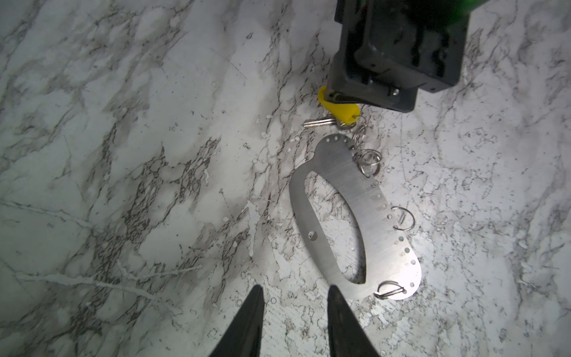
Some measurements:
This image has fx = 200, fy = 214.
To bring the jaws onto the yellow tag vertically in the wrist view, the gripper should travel 59 mm up.
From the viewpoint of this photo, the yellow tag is 191 mm away.
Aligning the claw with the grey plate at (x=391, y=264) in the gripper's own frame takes 87 mm right and 50 mm down.
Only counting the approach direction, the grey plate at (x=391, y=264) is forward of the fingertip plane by 64 mm.
